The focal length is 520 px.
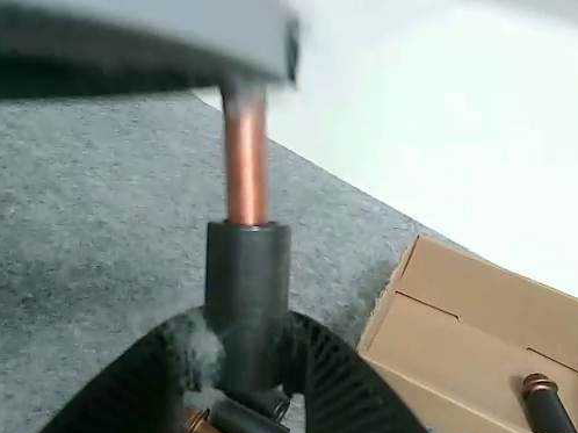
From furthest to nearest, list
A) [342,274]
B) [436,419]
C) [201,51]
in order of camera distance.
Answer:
[342,274]
[436,419]
[201,51]

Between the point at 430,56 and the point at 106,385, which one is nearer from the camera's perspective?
the point at 106,385

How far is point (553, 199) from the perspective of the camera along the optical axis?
1.444 feet

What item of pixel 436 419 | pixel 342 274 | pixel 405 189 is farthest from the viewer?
pixel 405 189

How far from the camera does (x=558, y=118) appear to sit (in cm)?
42.4

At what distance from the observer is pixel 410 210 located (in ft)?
1.710

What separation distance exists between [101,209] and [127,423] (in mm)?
337

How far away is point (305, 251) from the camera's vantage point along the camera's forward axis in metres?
0.418

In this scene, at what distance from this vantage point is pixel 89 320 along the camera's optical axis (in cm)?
29.7

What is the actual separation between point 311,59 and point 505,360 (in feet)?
1.145

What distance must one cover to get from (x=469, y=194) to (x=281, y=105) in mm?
231

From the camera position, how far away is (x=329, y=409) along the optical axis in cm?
9.5

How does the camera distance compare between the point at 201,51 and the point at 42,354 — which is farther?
the point at 42,354

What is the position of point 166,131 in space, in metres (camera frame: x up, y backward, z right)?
(0.091, -0.561, -0.132)

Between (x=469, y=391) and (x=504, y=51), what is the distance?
0.276 metres

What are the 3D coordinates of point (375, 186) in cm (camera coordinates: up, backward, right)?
(3.1, -53.9, 8.9)

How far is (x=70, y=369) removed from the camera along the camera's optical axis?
0.266m

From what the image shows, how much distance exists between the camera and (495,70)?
17.53 inches

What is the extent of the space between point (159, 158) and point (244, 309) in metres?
0.414

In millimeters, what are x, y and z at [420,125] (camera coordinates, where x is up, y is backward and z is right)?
(85, -496, 123)

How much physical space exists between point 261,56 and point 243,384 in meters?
0.067

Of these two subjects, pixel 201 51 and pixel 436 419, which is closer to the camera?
pixel 201 51

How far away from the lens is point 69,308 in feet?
0.992
